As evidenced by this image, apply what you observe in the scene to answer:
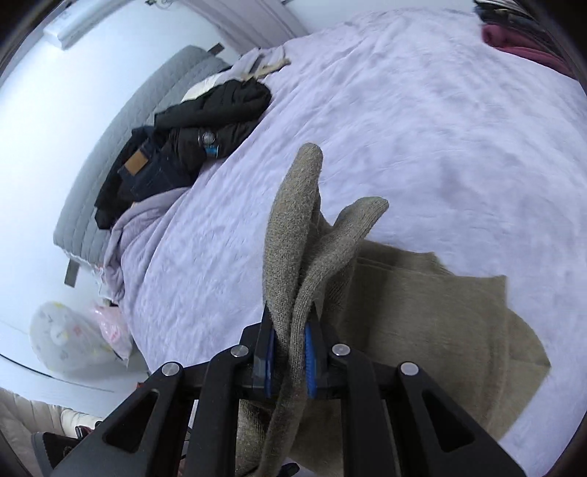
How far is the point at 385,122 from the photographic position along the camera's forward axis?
32.5cm

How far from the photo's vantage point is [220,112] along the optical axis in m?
0.572

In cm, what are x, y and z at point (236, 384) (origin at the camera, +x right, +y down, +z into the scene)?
(-1.7, 4.5, 6.5)

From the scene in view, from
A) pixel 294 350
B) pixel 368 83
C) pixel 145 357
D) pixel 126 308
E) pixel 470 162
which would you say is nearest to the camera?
pixel 294 350

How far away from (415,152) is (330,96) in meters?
0.309

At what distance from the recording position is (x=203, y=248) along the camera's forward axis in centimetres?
52.9

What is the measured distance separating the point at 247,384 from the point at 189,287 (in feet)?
1.605

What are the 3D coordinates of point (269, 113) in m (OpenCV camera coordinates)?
(-0.058, -0.426, 0.611)

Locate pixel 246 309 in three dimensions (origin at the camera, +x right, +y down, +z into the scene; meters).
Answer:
(-0.068, 0.098, 0.362)

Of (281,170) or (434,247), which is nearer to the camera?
(434,247)

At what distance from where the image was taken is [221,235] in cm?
49.6

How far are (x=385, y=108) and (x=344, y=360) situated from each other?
0.438m

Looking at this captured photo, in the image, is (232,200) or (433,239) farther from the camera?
(232,200)

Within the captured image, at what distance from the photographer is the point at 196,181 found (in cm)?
71.7

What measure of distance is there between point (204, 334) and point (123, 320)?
2.929 ft

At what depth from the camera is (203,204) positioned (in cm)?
63.0

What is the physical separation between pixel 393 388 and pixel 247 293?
1.092 feet

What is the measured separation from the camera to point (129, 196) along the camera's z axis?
753 millimetres

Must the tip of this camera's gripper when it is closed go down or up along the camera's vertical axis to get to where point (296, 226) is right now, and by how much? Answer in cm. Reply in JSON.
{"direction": "up", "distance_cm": 4.7}

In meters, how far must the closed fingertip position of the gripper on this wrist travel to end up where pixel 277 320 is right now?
0.037

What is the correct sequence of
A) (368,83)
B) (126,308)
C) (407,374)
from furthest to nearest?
(126,308), (368,83), (407,374)

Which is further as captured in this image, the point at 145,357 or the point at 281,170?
the point at 145,357

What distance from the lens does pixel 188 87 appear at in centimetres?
115.1

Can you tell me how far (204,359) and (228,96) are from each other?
0.748 meters

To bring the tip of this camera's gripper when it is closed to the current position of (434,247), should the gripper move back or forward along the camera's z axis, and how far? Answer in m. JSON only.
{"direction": "forward", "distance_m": 0.088}

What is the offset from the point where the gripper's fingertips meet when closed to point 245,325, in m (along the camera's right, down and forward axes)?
(-0.070, 0.085, 0.218)

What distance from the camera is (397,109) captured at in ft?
1.038
